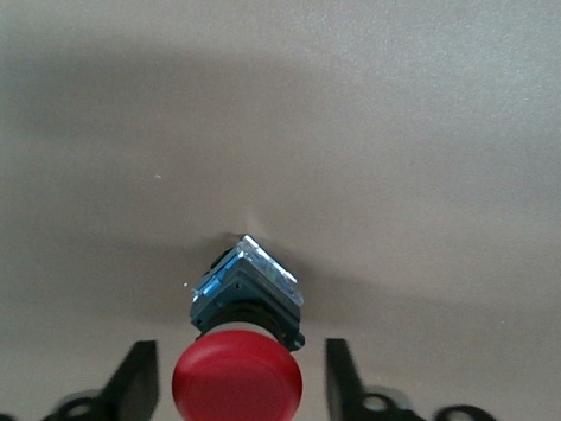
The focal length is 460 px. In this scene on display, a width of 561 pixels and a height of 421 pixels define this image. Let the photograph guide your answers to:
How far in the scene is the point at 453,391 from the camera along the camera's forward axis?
0.224 m

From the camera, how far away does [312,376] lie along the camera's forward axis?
0.221 m

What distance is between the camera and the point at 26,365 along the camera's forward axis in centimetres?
21.6

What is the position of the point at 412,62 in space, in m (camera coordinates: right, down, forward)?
(0.051, -0.058, 0.176)

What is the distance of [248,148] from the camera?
186 mm

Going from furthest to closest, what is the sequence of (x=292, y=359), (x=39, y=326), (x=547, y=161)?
(x=39, y=326) → (x=547, y=161) → (x=292, y=359)

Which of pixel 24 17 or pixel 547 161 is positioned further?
pixel 547 161

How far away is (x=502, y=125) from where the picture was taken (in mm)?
184

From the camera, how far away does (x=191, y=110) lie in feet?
0.593

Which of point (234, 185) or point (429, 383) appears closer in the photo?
point (234, 185)

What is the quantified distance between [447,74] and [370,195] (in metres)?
0.056

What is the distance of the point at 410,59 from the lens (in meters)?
0.176

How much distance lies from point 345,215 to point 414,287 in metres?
0.047

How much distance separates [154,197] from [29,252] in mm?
62

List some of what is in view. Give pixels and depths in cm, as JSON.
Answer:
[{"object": "red button", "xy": [237, 387], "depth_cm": 13.0}]

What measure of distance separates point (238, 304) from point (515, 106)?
0.133 meters

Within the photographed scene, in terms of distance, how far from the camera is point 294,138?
0.185 meters

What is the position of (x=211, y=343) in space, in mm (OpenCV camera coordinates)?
(-19, 37, 130)
